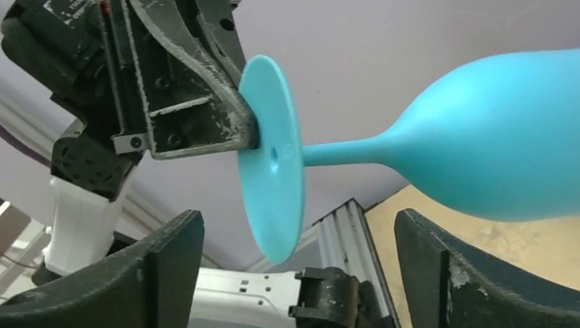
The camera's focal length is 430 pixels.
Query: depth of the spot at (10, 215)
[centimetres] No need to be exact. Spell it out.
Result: one hundred seven centimetres
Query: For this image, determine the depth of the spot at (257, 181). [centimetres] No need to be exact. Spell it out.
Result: sixteen centimetres
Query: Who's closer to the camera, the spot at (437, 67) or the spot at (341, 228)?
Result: the spot at (437, 67)
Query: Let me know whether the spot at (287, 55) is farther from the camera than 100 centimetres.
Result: no
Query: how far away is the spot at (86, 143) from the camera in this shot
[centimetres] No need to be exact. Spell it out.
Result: thirty-two centimetres
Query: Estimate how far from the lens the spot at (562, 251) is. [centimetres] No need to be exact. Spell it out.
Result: forty-seven centimetres
